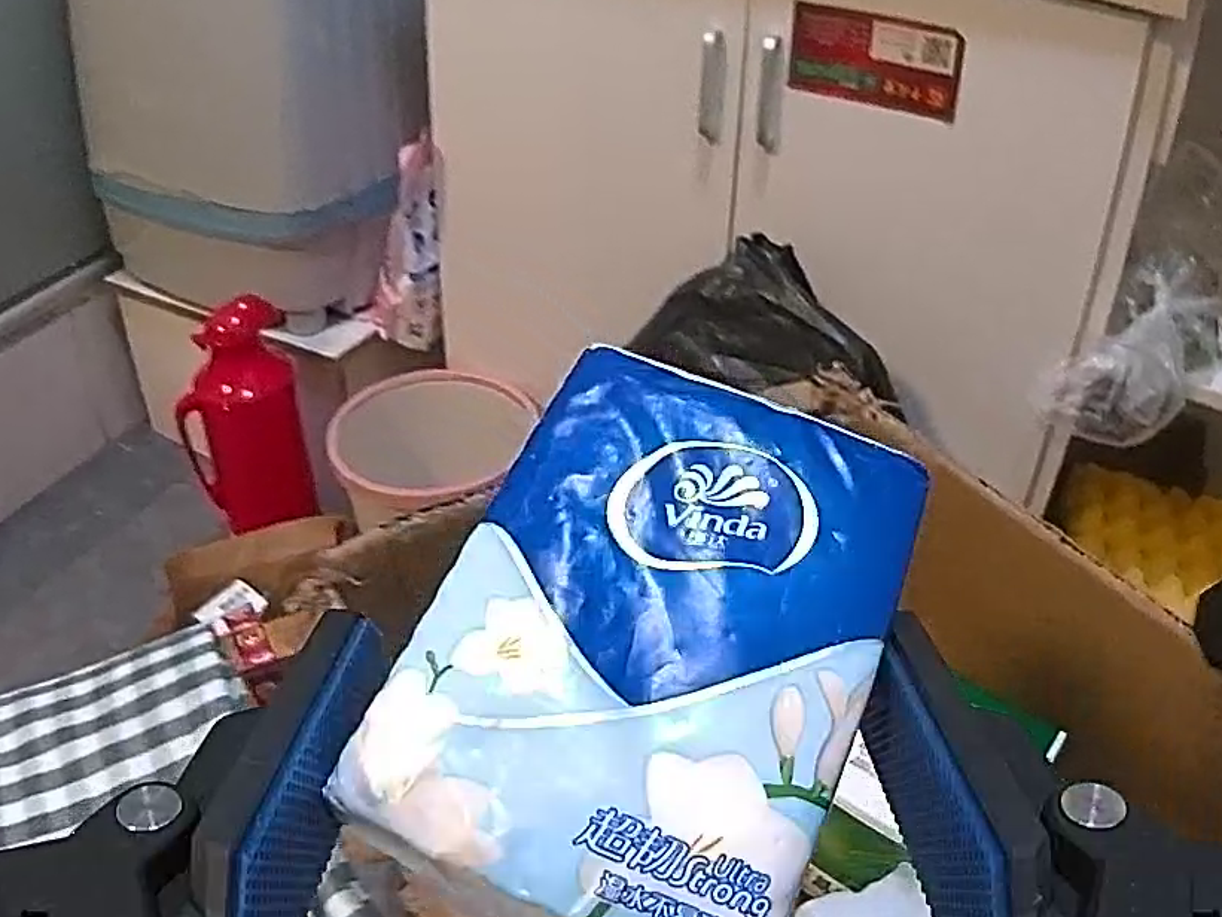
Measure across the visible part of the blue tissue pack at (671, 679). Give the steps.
Physical size ~ 5.0 cm
Edges: (436, 593), (850, 745)
Apparent size = sqrt((850 - 436)**2 + (745 - 593)**2) = 441 px
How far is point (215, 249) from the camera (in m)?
1.042
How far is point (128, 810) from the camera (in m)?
0.073
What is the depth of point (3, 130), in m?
1.004
